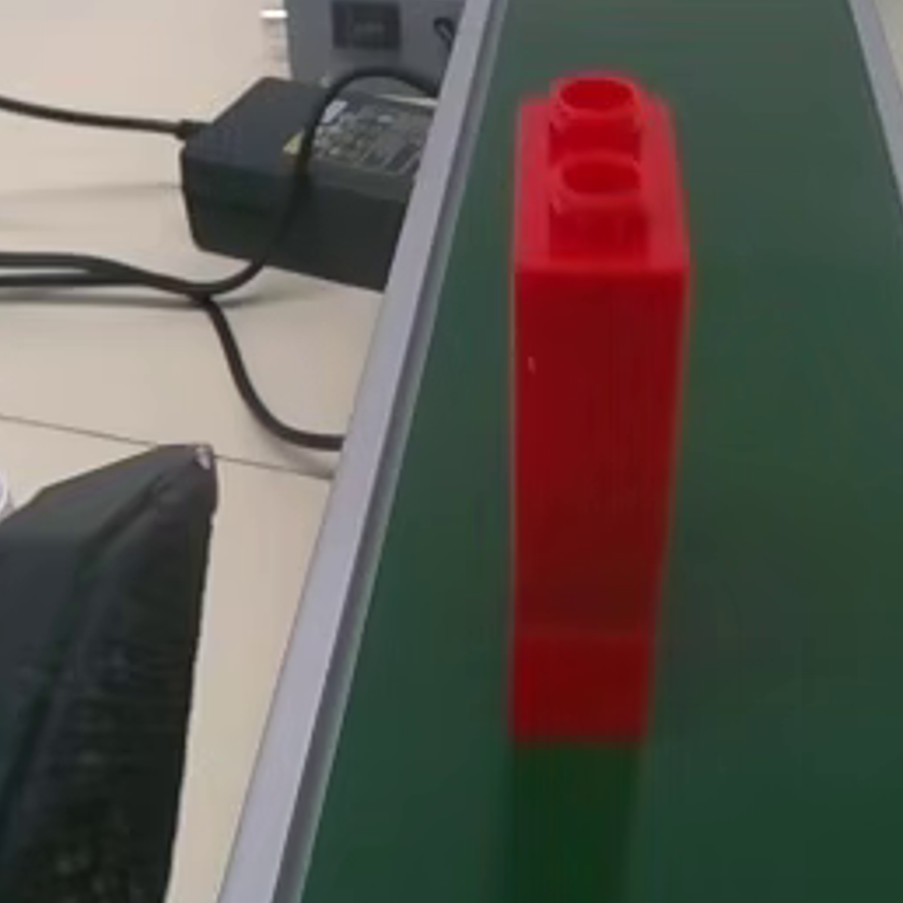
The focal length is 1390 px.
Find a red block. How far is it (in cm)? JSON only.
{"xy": [596, 411], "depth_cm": 13.2}
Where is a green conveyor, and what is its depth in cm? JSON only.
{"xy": [694, 677], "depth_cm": 16.8}
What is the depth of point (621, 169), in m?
0.134
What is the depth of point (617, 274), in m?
0.123
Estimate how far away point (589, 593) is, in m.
0.147
